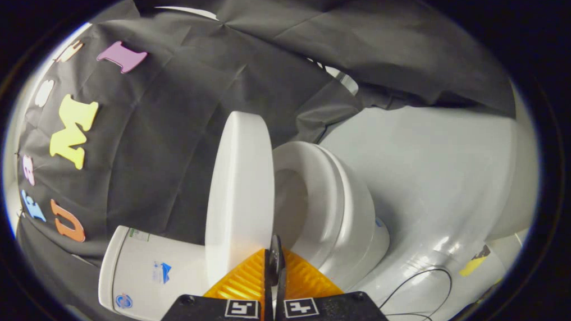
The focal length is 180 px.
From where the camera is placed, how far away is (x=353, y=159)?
78.6 centimetres

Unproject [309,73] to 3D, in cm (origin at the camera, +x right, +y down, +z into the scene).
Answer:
(13.3, -54.4, 86.4)

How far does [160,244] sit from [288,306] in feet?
1.83

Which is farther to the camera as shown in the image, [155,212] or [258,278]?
[155,212]

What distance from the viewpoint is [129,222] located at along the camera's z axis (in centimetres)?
70.2

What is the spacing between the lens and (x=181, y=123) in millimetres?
784

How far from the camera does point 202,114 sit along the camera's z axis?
0.83 m

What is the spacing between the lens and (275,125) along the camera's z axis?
103.1 cm

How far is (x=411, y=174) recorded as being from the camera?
1.679ft

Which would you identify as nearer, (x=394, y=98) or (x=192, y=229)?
(x=394, y=98)

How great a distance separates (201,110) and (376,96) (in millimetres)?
886

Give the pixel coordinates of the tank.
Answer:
[145,273]

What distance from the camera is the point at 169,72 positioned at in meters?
0.65

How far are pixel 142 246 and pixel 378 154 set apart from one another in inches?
36.67

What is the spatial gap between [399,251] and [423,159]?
35.9 cm

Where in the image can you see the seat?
(327, 197)

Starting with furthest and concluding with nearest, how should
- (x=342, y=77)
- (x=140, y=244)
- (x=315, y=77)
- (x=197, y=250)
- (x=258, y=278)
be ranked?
(x=342, y=77) → (x=315, y=77) → (x=197, y=250) → (x=140, y=244) → (x=258, y=278)

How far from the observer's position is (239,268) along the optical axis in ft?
0.32

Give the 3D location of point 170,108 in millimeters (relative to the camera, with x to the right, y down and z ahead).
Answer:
(-558, -318, 728)
